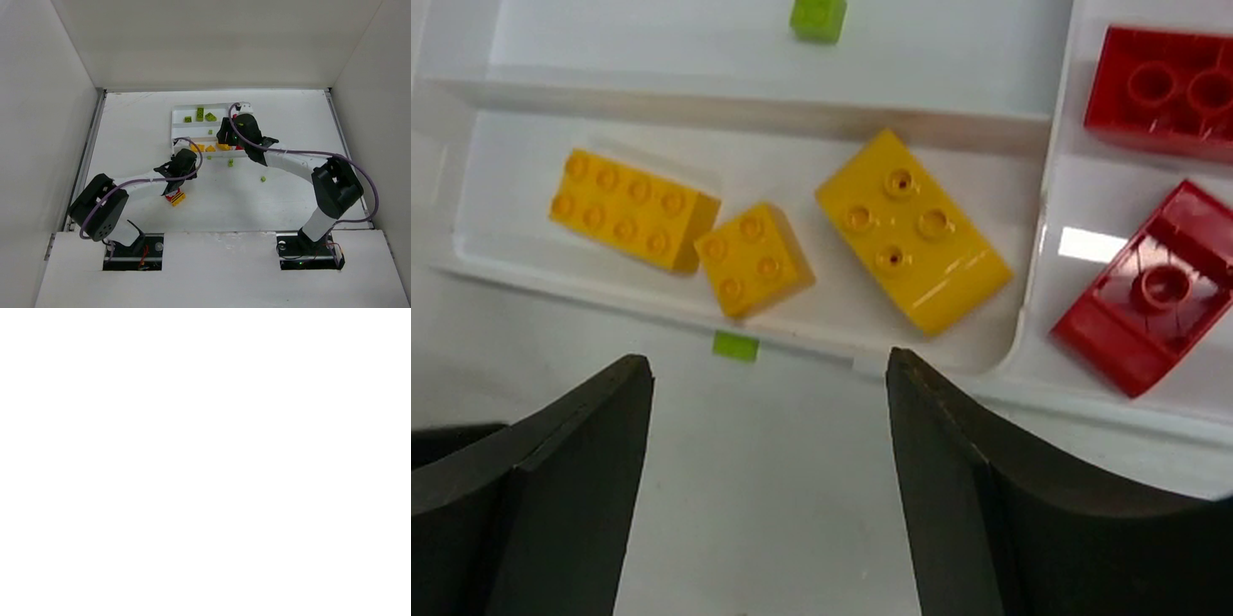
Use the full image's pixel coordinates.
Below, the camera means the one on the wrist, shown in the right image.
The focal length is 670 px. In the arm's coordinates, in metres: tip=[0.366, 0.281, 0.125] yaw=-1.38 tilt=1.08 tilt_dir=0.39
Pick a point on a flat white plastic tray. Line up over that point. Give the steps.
Flat white plastic tray: at (740, 112)
Where the gripper would land: (872, 377)
Gap right in the image ≈ -0.041 m
Gap up in the image ≈ 0.097 m
Image right, in the arm's axes = (cos(yaw), sin(yaw)) = (cos(-1.38), sin(-1.38)) = (0.190, -0.982)
Image up, in the arm's axes = (-sin(yaw), cos(yaw)) = (0.982, 0.190)
Move = gap right * image right + gap up * image up = -0.041 * (0.190, -0.982) + 0.097 * (0.982, 0.190) = (0.087, 0.059) m
Target = tip + move = (0.366, 0.281) + (0.087, 0.059) = (0.453, 0.340) m
Distance to move = sqrt(0.087^2 + 0.059^2) = 0.105 m
Lined up before the move (within 0.02 m)? 0.105 >= 0.02, so no
